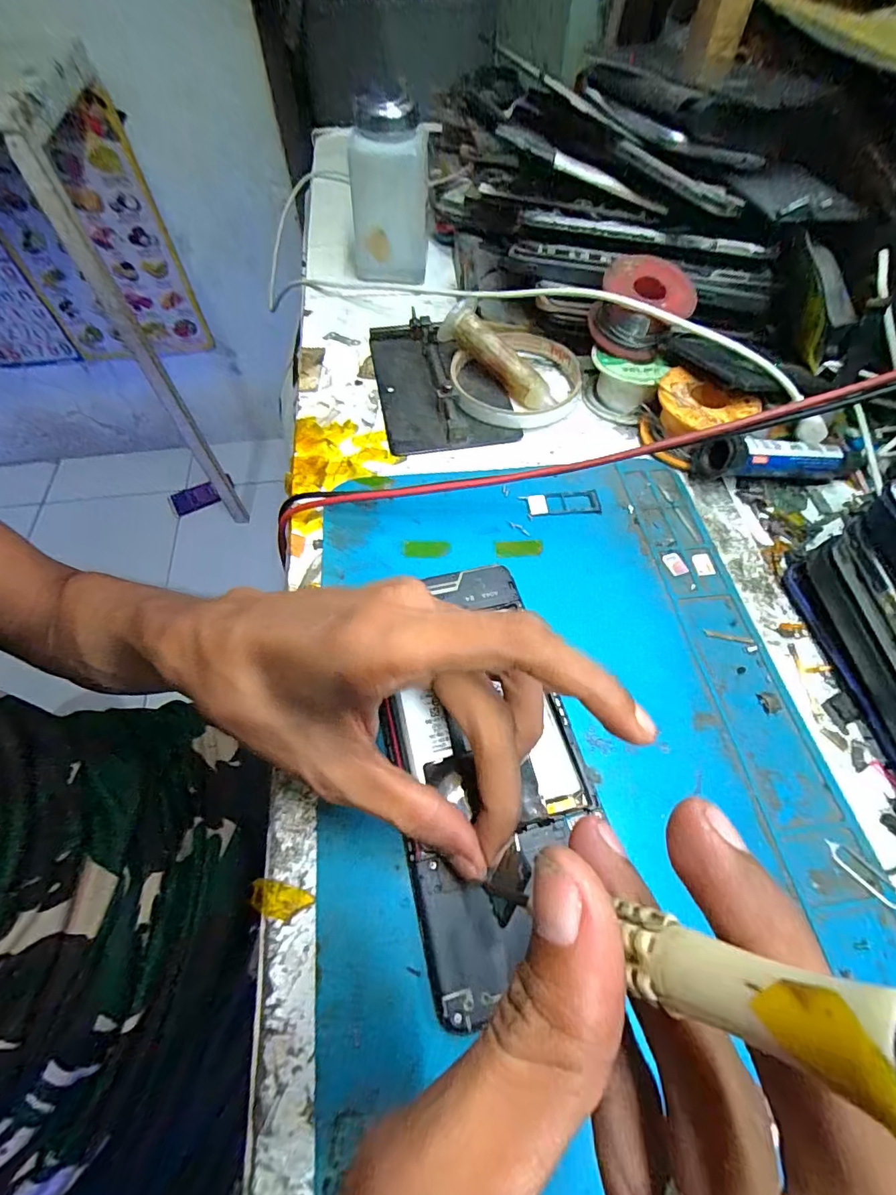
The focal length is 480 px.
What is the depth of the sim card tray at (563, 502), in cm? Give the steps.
Edge pixels: (526, 505), (599, 501)
Actual size: about 3.9 cm
Size in pixels = sqrt((599 - 526)^2 + (505 - 501)^2) = 73 px
Distance = focal length * actual size / size in pixels = 480 * 3.9 / 73 = 25.6 cm
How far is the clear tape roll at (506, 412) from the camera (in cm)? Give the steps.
Edge pixels: (450, 380), (582, 380)
Actual size: about 8.3 cm
Size in pixels = 582 - 450 = 132 px
Distance = focal length * actual size / size in pixels = 480 * 8.3 / 132 = 30.2 cm
